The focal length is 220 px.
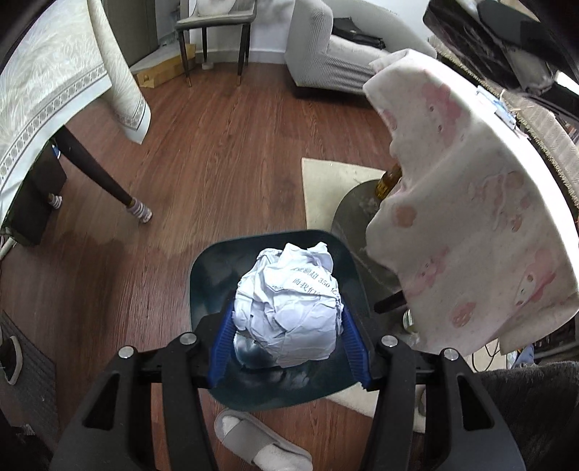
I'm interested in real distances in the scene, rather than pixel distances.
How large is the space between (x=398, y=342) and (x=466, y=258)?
151mm

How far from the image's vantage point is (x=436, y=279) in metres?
0.19

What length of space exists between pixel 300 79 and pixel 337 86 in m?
0.18

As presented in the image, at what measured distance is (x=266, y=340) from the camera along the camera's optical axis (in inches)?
3.58

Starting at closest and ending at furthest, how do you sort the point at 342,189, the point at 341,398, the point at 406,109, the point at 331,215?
the point at 406,109, the point at 341,398, the point at 331,215, the point at 342,189

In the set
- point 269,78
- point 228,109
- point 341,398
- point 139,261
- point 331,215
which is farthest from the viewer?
point 269,78

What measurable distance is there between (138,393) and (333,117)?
1.12 meters

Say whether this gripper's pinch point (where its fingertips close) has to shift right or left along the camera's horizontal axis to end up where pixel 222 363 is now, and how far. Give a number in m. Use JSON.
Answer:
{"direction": "left", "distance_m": 0.026}

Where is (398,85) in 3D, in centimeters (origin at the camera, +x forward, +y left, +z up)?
(17.7, -12.1, 16.9)

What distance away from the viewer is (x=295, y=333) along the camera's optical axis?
9.0 centimetres

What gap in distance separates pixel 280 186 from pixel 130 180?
550 millimetres

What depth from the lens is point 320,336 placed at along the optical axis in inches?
3.62

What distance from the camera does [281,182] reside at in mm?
704

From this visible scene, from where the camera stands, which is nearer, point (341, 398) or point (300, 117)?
point (341, 398)

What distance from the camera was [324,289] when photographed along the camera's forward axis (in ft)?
0.33

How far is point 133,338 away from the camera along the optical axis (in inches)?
17.01

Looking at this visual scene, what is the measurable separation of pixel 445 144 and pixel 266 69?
4.740 ft

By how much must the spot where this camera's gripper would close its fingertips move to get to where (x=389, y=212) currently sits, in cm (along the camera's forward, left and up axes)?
(8.3, -10.6, 6.3)

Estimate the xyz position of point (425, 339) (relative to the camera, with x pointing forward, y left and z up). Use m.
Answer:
(0.182, -0.143, -0.103)

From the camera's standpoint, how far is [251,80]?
3.413ft

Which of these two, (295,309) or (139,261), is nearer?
(295,309)

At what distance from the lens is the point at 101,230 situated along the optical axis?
1.765ft

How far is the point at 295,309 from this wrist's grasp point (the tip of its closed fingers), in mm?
38

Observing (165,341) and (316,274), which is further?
(165,341)

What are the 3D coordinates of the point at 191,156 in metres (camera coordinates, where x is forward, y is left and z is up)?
(0.713, 0.346, 0.302)

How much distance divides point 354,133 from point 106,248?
3.499ft

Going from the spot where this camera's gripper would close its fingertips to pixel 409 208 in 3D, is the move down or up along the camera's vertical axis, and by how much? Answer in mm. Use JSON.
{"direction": "up", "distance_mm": 65}
